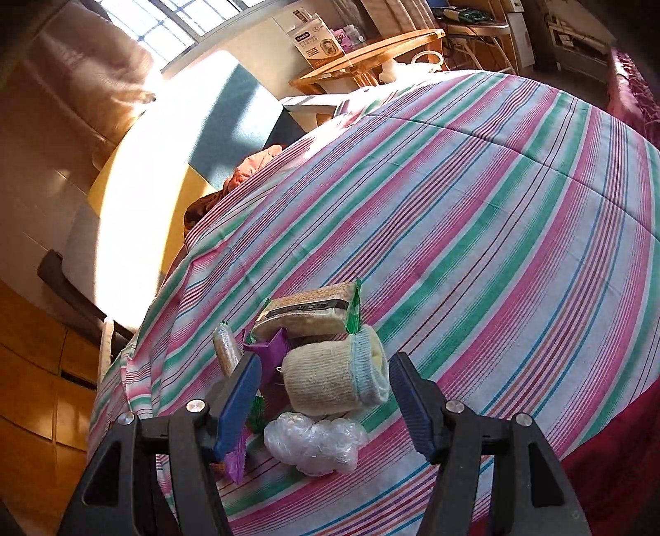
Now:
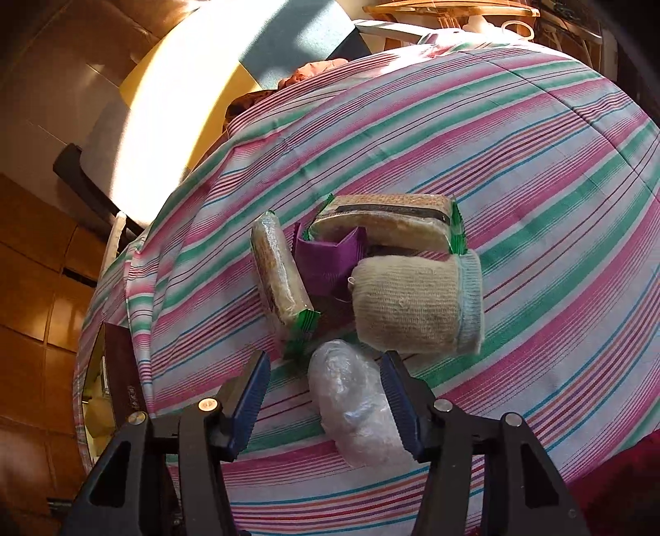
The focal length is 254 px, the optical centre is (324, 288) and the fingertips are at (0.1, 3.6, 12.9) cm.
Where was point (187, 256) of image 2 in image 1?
[172, 361]
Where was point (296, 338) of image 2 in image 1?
[256, 417]
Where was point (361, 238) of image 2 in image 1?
[284, 335]
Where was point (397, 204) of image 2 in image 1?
[308, 301]
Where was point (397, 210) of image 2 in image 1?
[306, 307]
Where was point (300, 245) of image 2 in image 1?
[245, 349]
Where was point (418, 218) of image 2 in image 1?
[320, 311]
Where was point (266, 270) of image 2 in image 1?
[225, 371]
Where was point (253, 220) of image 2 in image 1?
[214, 329]
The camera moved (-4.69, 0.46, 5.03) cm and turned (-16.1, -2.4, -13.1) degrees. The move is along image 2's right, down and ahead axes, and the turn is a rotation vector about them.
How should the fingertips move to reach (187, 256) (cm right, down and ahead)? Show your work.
In image 1: (172, 361)
Lens distortion: too large to triangulate
Depth by eye ≈ 27.9 cm
Right of the camera ≈ -16.9 cm
Down from the camera ≈ -3.9 cm
From the fingertips = (right, down, depth) − fingertips = (-16.9, -3.9, 27.9) − (0.1, 3.6, 12.9) = (-17.0, -7.5, 15.0) cm
Between the fingers? no
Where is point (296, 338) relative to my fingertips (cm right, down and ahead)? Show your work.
In image 1: (256, 417)
Lens distortion: too large to triangulate
Depth by eye ≈ 15.1 cm
Right of the camera = (x − centre x) × depth ÷ focal length = (296 − 324) × 15.1 ÷ 254 = -1.7 cm
Down from the camera = (y − centre y) × depth ÷ focal length = (338 − 288) × 15.1 ÷ 254 = 3.0 cm
From the fingertips = (right, down, depth) − fingertips = (-1.7, 3.0, 15.1) − (0.1, 3.6, 12.9) = (-1.8, -0.6, 2.2) cm
Between the fingers? no
